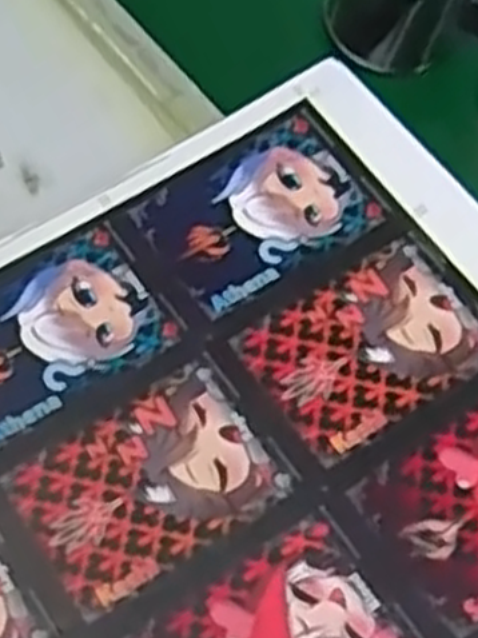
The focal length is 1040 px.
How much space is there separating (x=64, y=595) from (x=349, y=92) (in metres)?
0.225

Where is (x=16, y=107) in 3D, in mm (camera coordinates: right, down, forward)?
(-92, -87, 426)

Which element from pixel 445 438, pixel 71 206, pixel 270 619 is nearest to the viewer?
pixel 270 619

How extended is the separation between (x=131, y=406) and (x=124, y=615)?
0.070m

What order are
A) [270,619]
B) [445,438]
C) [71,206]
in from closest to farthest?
[270,619] < [445,438] < [71,206]

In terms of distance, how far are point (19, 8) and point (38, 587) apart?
0.849 ft

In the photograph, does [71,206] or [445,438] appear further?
[71,206]

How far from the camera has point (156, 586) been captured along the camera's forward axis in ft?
1.070

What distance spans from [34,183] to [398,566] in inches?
7.85

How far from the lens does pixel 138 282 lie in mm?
380

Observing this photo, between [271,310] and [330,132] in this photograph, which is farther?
[330,132]

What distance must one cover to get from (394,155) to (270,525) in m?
0.154

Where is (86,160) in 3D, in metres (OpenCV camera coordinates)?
(-0.060, -0.062, 0.408)

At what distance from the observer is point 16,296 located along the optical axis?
0.373 m

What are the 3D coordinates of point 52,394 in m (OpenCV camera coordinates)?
(-0.064, 0.026, 0.357)

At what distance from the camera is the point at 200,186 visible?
0.401 meters

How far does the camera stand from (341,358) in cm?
36.7

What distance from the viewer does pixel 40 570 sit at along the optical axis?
326mm

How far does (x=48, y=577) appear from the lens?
326mm

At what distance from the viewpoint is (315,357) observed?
0.367 metres

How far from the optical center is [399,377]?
14.40 inches

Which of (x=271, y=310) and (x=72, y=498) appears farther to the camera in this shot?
(x=271, y=310)

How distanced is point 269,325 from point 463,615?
0.380 feet
